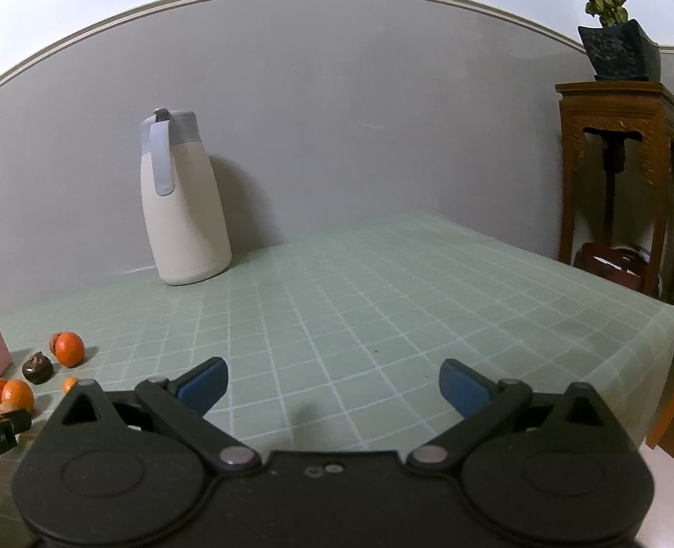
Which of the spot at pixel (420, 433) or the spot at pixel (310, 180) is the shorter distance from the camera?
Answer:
The spot at pixel (420, 433) is nearer the lens.
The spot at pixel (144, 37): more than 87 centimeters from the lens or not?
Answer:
No
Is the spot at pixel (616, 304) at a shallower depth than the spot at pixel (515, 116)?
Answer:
Yes
